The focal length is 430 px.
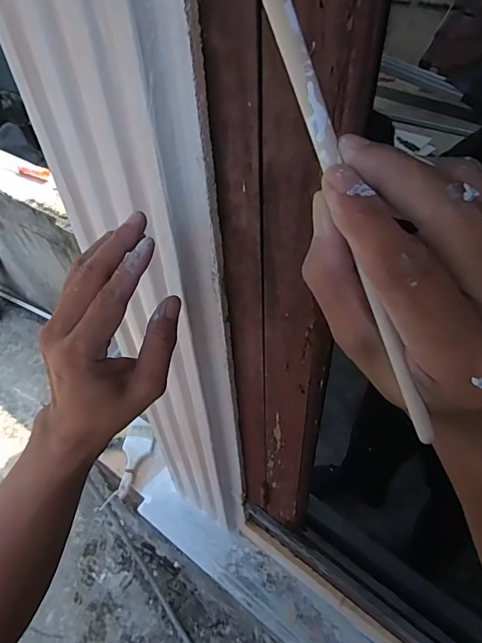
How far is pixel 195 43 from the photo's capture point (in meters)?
0.28

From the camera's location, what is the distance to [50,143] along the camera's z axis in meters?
0.42

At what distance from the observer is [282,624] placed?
853 mm

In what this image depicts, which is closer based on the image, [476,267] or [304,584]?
[476,267]

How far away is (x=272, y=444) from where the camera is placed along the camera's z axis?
60.8cm

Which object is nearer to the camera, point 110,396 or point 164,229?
point 110,396

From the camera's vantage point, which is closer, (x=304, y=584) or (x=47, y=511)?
(x=47, y=511)

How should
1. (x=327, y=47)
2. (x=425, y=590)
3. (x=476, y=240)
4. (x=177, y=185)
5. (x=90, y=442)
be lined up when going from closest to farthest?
(x=476, y=240) → (x=327, y=47) → (x=90, y=442) → (x=177, y=185) → (x=425, y=590)

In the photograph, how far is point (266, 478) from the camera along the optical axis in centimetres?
70.6

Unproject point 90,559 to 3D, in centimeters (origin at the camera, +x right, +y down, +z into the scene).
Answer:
(-49.9, 79.2, 143.0)

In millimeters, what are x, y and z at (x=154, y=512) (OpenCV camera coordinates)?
(-208, 456, 1030)

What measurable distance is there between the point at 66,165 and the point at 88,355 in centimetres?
26.2

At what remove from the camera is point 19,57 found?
364 mm

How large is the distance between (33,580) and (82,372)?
0.20 metres

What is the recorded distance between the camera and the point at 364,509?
4.665 feet

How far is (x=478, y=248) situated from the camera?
0.427 ft

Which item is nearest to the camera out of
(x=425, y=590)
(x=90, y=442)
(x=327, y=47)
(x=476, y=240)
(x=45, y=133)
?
(x=476, y=240)

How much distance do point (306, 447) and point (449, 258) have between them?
1.545 feet

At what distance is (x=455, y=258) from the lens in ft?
0.44

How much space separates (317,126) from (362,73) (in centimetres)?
11.6

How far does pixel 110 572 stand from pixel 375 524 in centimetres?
87.2

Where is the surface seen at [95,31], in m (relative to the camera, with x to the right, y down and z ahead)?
(-0.102, -0.203, 0.300)

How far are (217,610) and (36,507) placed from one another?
1.27m
